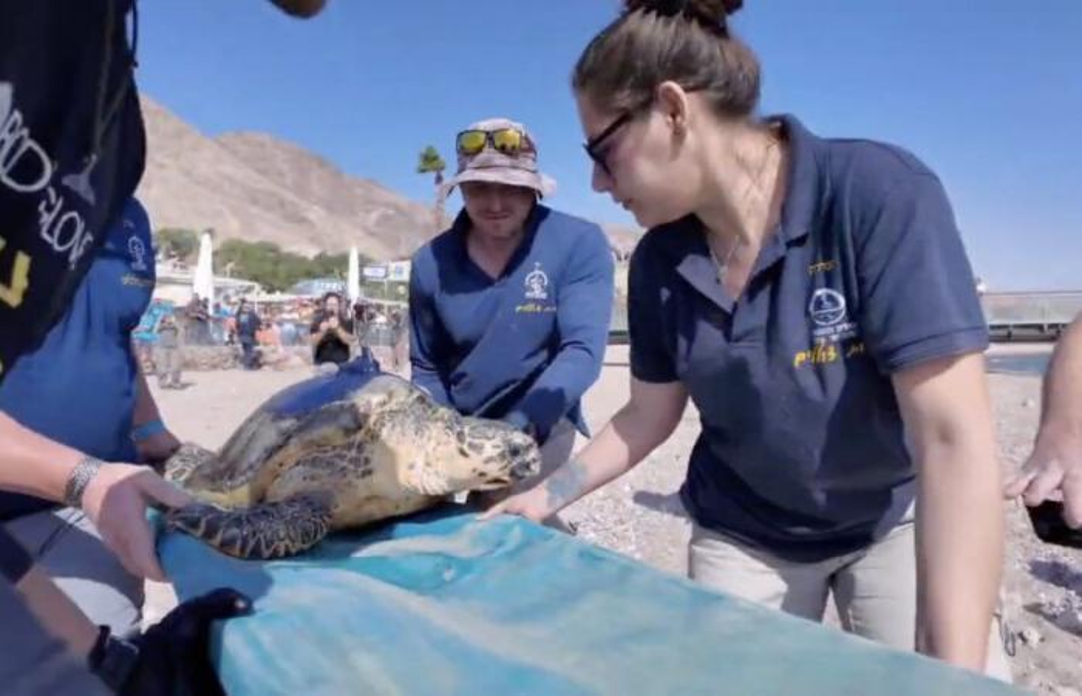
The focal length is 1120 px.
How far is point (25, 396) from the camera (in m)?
1.665
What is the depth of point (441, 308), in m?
2.145
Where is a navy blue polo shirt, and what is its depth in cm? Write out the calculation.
Location: (807, 347)
Edges: (748, 542), (872, 143)
Apparent size = √((872 − 748)² + (542 − 143)²) = 418 px
True size ≈ 55.1 cm
Depth = focal length × true size ÷ apparent size = 1120 × 55.1 ÷ 418 = 147.6 cm
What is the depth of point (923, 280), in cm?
132.1
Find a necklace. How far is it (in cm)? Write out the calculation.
Location: (739, 240)
Edges: (717, 280), (773, 138)
Apparent size = √((773 − 717)² + (280 − 138)²) = 153 px
True size ≈ 21.4 cm
Depth = focal length × true size ÷ apparent size = 1120 × 21.4 ÷ 153 = 156.7 cm
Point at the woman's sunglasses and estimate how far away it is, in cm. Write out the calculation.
Location: (612, 130)
Edges: (589, 156), (700, 87)
Apparent size = √((700 − 589)² + (156 − 87)²) = 131 px
True size ≈ 18.0 cm
Depth = focal length × true size ÷ apparent size = 1120 × 18.0 ÷ 131 = 153.9 cm
